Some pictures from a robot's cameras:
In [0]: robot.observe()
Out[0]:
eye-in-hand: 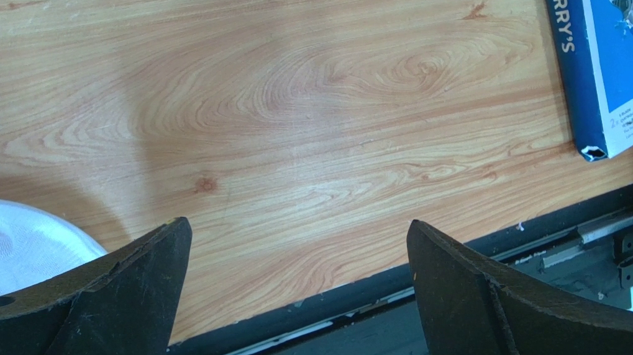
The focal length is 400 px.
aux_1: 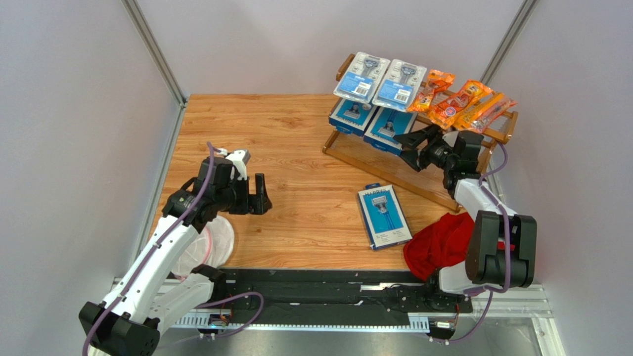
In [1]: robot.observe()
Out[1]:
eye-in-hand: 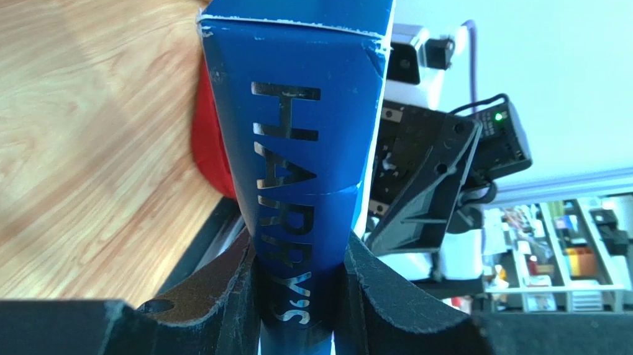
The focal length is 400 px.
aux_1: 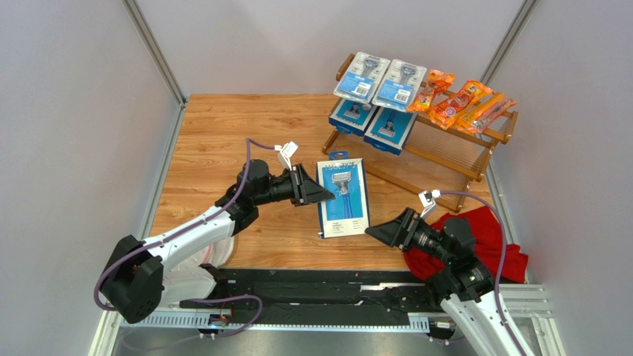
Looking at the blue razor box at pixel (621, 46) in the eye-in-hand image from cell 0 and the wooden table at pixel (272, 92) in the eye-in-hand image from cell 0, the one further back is the blue razor box.
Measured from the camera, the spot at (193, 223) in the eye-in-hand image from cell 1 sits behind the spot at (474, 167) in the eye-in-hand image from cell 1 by 0.057 m.
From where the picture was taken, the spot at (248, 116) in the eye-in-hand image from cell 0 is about 0.292 m away.
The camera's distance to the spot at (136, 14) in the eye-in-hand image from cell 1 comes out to 0.394 m.
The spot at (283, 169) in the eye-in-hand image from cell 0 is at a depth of 0.309 m.
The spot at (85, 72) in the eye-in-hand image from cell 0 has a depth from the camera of 0.251 m.
